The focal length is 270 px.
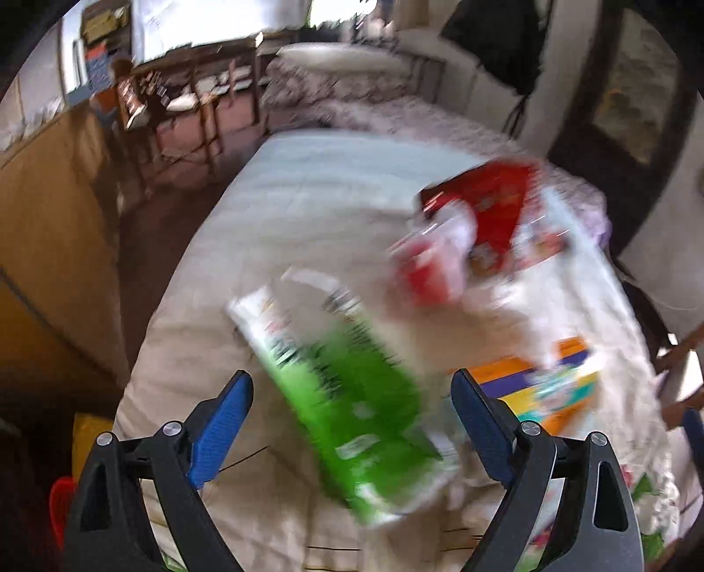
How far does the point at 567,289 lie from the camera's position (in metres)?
0.20

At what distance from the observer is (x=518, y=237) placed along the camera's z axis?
146 mm

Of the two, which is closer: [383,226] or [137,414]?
[137,414]

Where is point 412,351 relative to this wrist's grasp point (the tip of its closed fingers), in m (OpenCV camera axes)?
(0.035, -0.004, 0.023)

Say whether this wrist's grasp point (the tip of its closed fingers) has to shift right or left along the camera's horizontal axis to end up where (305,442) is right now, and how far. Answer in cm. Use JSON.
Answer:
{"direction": "left", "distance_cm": 2.3}

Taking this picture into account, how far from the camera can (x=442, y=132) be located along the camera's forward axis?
98.8 cm

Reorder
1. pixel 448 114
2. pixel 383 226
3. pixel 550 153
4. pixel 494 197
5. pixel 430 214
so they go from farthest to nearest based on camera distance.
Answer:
pixel 448 114 → pixel 550 153 → pixel 383 226 → pixel 430 214 → pixel 494 197

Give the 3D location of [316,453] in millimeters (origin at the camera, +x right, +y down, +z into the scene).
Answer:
(-18, 76, 116)

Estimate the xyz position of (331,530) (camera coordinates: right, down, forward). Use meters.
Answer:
(-0.010, 0.110, 0.093)

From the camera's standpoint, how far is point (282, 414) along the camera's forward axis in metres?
0.13

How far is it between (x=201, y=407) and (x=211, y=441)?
1.5 cm

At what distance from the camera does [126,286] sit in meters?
0.73

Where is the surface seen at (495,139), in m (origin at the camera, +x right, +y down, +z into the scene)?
(0.650, -0.730, 0.960)

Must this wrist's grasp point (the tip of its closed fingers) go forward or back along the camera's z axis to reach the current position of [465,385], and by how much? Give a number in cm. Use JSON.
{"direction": "back", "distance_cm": 3.3}

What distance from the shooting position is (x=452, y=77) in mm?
1203

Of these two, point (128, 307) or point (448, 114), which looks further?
point (448, 114)

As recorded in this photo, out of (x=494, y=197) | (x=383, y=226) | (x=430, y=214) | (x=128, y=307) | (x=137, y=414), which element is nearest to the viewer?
(x=137, y=414)

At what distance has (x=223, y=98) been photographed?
212.9 centimetres

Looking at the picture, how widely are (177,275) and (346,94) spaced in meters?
1.31

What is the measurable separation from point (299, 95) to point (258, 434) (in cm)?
132.5

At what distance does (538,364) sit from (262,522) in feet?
0.54

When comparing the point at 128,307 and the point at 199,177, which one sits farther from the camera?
the point at 199,177

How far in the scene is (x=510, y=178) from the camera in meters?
0.15

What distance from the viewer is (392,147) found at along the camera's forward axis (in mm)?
314

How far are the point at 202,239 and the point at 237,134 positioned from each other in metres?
1.81

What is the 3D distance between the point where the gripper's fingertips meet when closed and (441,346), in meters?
0.06

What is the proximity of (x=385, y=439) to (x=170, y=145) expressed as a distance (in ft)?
7.41
